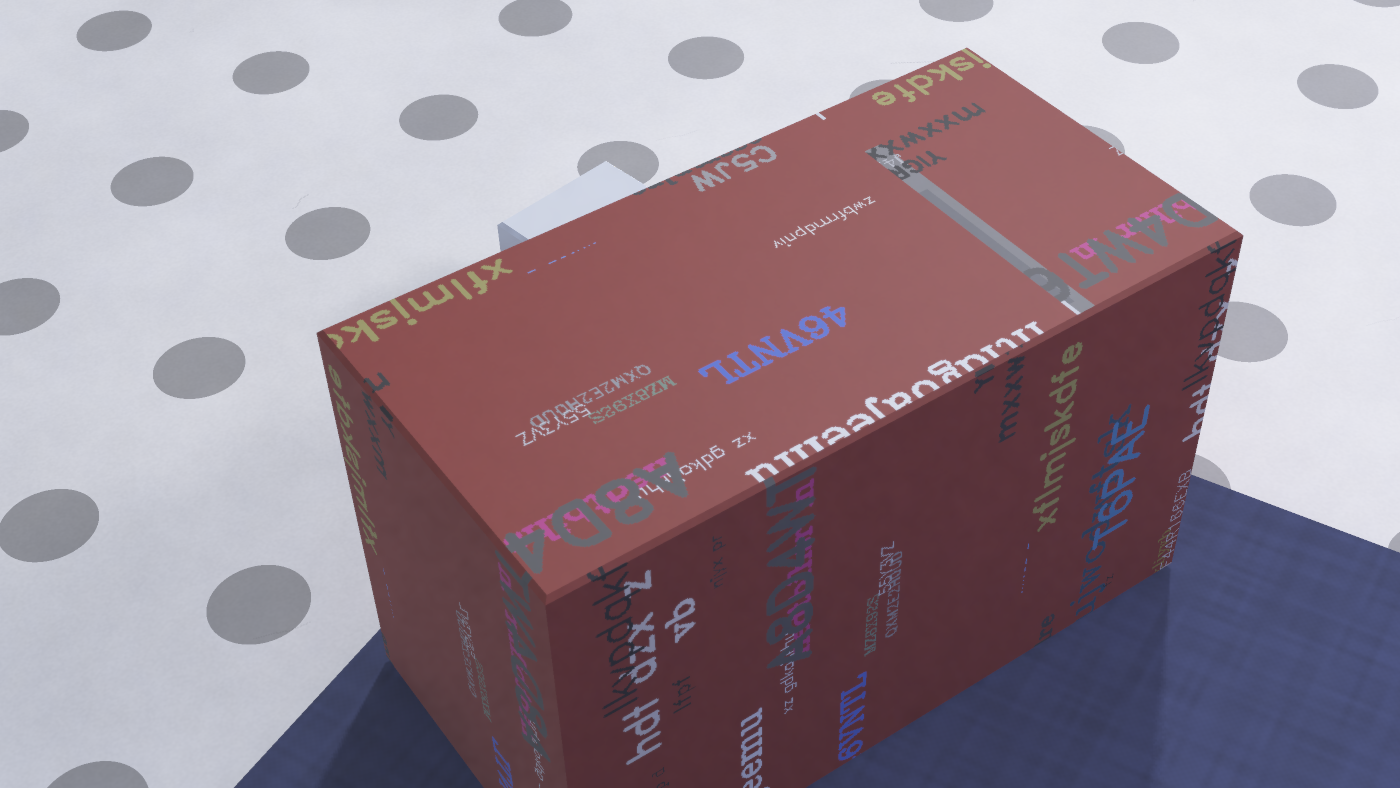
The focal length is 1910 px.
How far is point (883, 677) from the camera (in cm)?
30.9
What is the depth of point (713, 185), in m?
0.31
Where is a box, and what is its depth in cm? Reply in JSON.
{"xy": [782, 439], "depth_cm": 26.5}
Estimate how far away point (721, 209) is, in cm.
30.3
